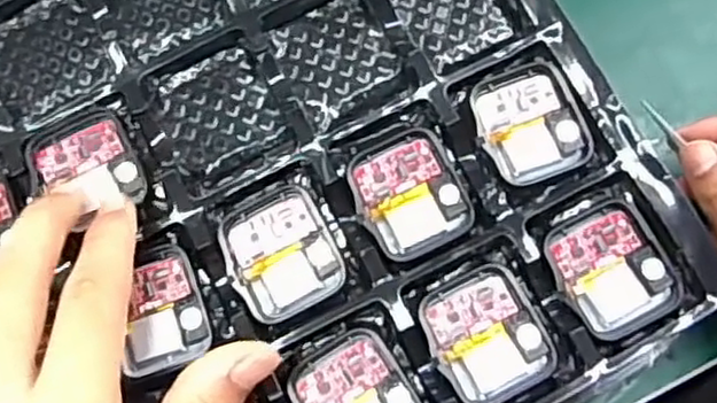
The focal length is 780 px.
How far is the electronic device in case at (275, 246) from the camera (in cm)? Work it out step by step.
Opposite edges: (253, 204), (309, 309)
Physical span ≈ 4.2 cm
Span in pixels = √((309 − 253)² + (309 − 204)²) = 119 px
Distance = focal length × physical span / span in pixels = 780 × 4.2 / 119 = 27.5 cm
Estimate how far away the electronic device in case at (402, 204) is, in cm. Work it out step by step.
Opposite edges: (382, 145), (435, 251)
Physical span ≈ 4.3 cm
Span in pixels = √((435 − 382)² + (251 − 145)²) = 119 px
Distance = focal length × physical span / span in pixels = 780 × 4.3 / 119 = 28.2 cm
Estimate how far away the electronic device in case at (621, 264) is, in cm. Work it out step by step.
Opposite edges: (573, 218), (643, 329)
Physical span ≈ 4.6 cm
Span in pixels = √((643 − 573)² + (329 − 218)²) = 131 px
Distance = focal length × physical span / span in pixels = 780 × 4.6 / 131 = 27.4 cm
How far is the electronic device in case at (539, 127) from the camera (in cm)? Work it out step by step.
Opposite edges: (509, 77), (553, 179)
Physical span ≈ 4.1 cm
Span in pixels = √((553 − 509)² + (179 − 77)²) = 111 px
Distance = focal length × physical span / span in pixels = 780 × 4.1 / 111 = 28.8 cm
